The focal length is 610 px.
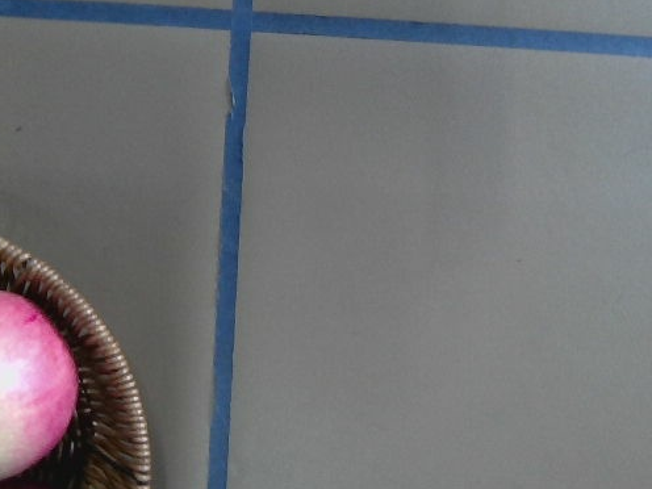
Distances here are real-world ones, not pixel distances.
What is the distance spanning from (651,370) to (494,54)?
186 millimetres

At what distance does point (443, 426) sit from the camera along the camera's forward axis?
12.79 inches

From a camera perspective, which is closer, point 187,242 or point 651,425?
point 187,242

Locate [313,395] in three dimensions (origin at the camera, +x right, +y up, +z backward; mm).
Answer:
(-7, -80, -319)

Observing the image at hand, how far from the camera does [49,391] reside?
0.802 feet

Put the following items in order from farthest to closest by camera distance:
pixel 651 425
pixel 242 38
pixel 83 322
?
pixel 651 425
pixel 242 38
pixel 83 322

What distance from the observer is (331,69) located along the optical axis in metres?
0.31

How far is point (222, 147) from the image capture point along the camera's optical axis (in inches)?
12.19

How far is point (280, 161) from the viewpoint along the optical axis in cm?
31.2

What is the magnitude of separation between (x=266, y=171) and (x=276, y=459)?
0.501ft

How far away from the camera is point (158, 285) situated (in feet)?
1.02

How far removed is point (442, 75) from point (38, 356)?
23.2cm

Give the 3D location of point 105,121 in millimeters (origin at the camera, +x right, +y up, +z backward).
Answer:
(-112, 62, -305)

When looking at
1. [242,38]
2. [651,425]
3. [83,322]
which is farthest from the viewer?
[651,425]

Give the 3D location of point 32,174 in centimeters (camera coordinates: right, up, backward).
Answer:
(-14.9, 3.6, -30.3)

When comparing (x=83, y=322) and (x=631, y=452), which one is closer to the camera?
(x=83, y=322)

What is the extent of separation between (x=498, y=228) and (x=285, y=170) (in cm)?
11.4

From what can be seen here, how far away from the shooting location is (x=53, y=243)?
12.00 inches

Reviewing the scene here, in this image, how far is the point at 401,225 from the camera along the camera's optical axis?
1.042 feet

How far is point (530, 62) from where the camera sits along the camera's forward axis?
12.48 inches

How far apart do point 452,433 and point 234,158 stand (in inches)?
7.31

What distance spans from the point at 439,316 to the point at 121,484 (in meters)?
0.18

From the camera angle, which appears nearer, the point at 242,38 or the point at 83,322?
the point at 83,322
